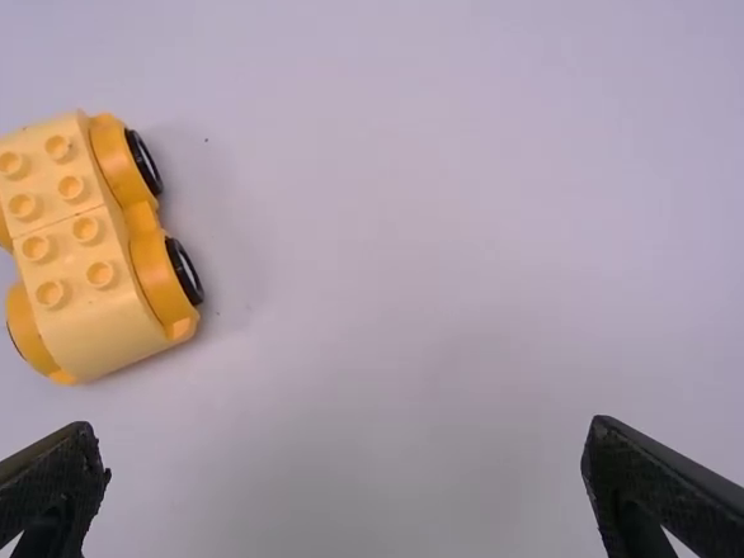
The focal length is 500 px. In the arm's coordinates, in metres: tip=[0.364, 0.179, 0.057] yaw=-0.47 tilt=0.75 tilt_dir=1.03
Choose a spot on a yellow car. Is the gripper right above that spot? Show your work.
Yellow car: at (81, 247)
Going straight down, the gripper lands at: (329, 433)
Offset right in the picture ≈ -0.079 m
Offset up in the picture ≈ 0.059 m
Picture right, in the arm's axes = (cos(yaw), sin(yaw)) = (cos(-0.47), sin(-0.47)) = (0.892, -0.453)
Picture up, in the arm's axes = (-sin(yaw), cos(yaw)) = (0.453, 0.892)
Move = offset right × picture right + offset up × picture up = -0.079 × (0.892, -0.453) + 0.059 × (0.453, 0.892) = (-0.044, 0.088) m
New position = tip + move = (0.364, 0.179) + (-0.044, 0.088) = (0.320, 0.267) m
Length of the move = √((-0.044)² + 0.088²) = 0.098 m
Lined up (within 0.02 m)? 0.098 ≥ 0.02, so no
